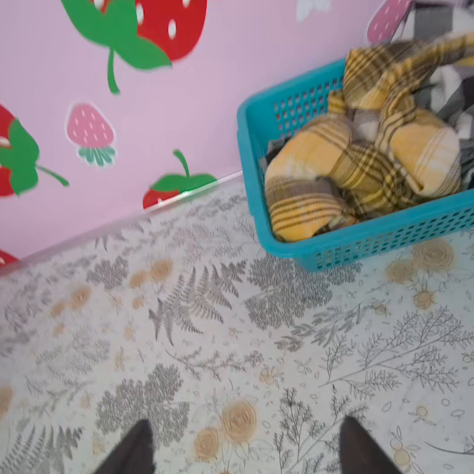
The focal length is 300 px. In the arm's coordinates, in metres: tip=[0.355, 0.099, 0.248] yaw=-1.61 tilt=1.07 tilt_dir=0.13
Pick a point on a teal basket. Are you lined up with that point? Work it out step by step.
Teal basket: at (428, 235)
Going straight down, the gripper lands at: (322, 461)
Error right in the picture ≈ 0.149 m
Error up in the picture ≈ 0.201 m
Picture right, in the arm's axes = (cos(yaw), sin(yaw)) = (cos(-1.61), sin(-1.61)) = (-0.039, -0.999)
Picture up, in the arm's axes = (-sin(yaw), cos(yaw)) = (0.999, -0.039)
Move = error right × picture right + error up × picture up = 0.149 × (-0.039, -0.999) + 0.201 × (0.999, -0.039) = (0.195, -0.157) m
Goal = tip + move = (0.355, 0.099) + (0.195, -0.157) = (0.550, -0.058) m
Distance to move = √(0.195² + (-0.157)²) = 0.250 m
Lined up (within 0.02 m)? 0.250 ≥ 0.02, so no
